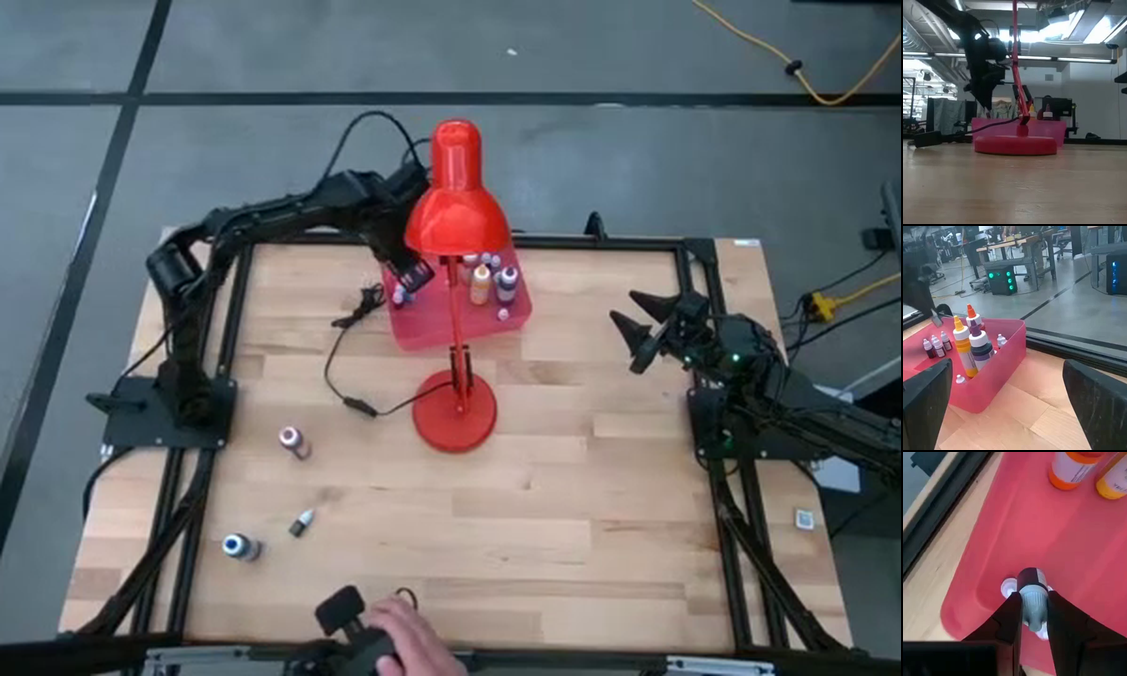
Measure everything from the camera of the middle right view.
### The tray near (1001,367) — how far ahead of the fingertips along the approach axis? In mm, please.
186 mm or so.

